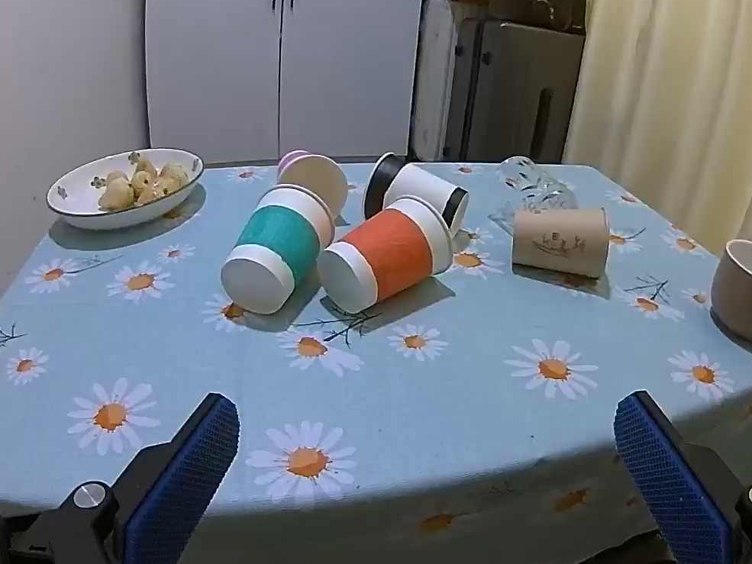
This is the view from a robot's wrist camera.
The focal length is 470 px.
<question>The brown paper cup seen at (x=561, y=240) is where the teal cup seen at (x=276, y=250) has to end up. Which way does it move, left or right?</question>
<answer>Right</answer>
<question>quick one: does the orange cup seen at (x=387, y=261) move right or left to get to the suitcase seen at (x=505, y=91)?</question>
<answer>Right</answer>
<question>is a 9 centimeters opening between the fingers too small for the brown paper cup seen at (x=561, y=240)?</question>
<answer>No</answer>
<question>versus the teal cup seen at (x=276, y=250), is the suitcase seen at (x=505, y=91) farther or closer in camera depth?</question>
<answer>Farther</answer>
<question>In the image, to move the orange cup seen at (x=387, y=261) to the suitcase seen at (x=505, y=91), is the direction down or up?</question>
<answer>Up</answer>
